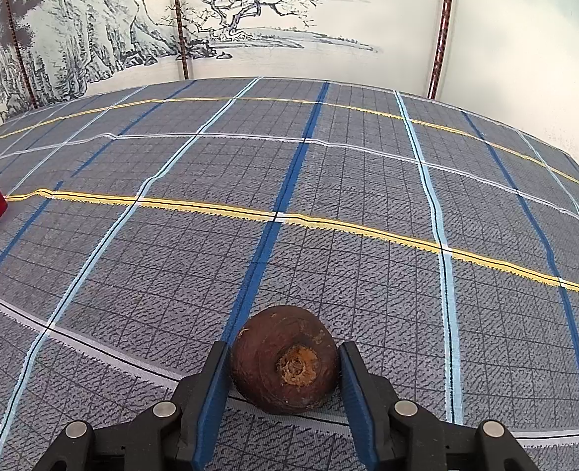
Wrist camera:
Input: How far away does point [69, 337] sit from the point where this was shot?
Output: The camera is separated from point [69, 337] by 123 mm.
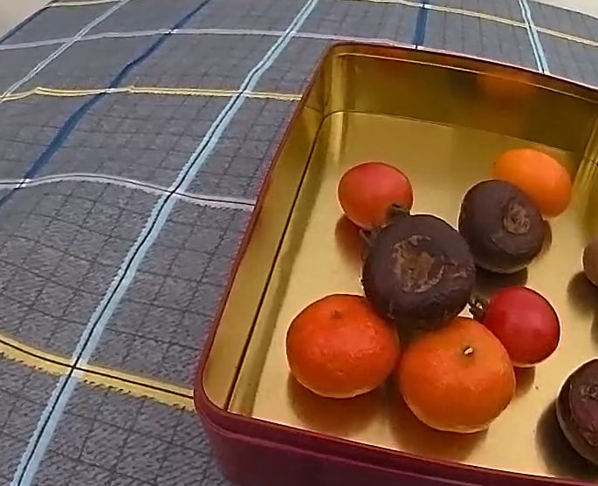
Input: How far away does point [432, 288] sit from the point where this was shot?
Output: The camera is separated from point [432, 288] by 167 mm.
